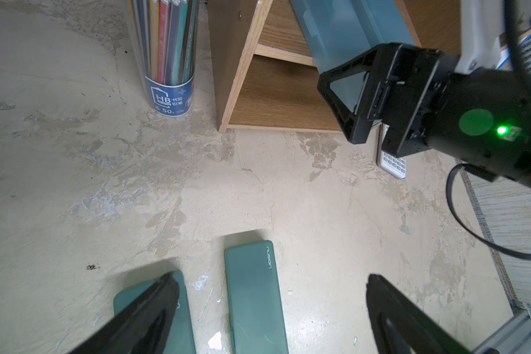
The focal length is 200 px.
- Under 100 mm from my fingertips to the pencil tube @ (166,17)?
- no
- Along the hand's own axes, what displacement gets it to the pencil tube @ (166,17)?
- left 94 mm, up 123 mm, forward 149 mm
